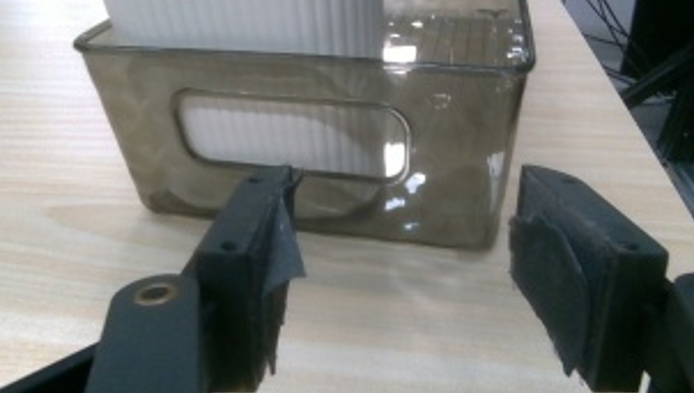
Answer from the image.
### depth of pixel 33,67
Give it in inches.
13.7 in

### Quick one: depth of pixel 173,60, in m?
0.176 m

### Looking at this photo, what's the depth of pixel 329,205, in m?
0.203 m

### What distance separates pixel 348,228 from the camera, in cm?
20.6 cm

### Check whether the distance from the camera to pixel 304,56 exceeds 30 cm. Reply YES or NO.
NO

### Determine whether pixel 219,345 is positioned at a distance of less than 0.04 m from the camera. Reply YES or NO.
NO

